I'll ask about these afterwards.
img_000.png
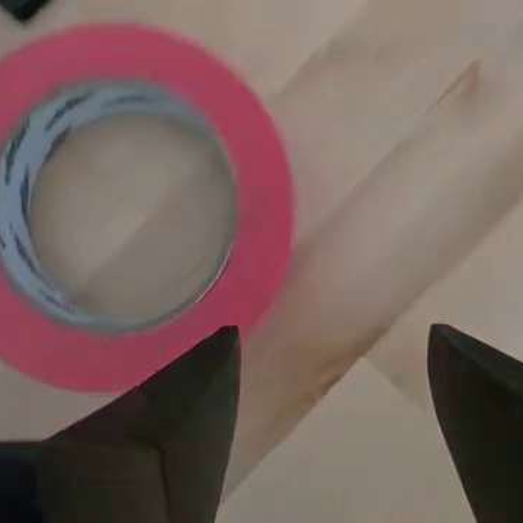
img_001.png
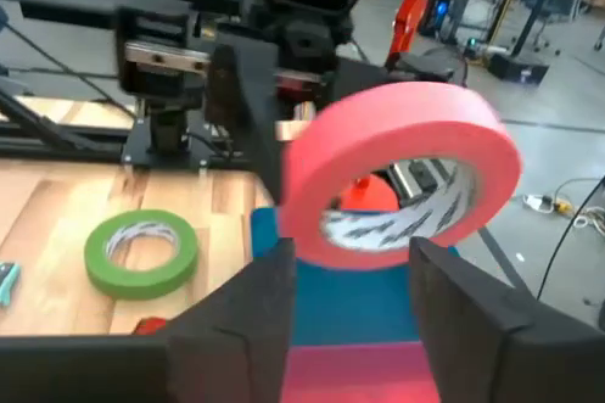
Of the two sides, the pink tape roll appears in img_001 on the right.
